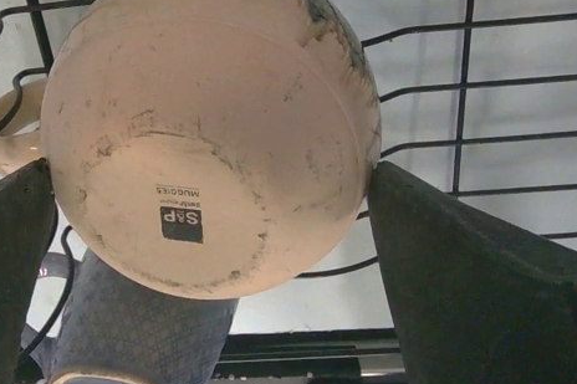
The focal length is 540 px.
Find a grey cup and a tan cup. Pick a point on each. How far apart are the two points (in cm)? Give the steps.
Grey cup: at (138, 343), depth ≈ 17.2 cm
Tan cup: at (212, 90), depth ≈ 12.5 cm
Difference in the image plane ≈ 8.3 cm
Depth difference = 17.2 - 12.5 = 4.7 cm
Distance = sqrt(difference in the image plane^2 + depth difference^2) = sqrt(8.3^2 + 4.7^2) = 9.5 cm
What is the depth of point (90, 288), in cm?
19.2
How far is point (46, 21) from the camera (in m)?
0.234
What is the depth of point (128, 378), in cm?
16.4
